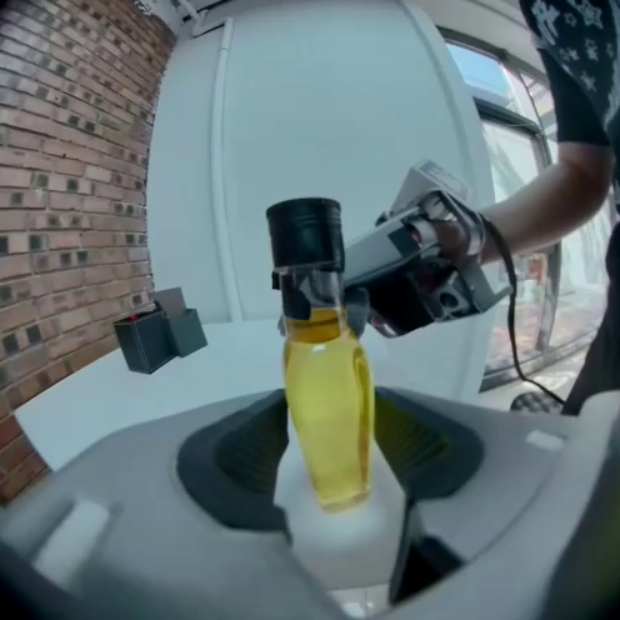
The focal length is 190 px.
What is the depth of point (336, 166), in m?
0.54
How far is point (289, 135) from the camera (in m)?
0.51
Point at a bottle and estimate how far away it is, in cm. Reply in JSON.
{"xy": [328, 371], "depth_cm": 7.4}
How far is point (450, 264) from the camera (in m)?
0.14
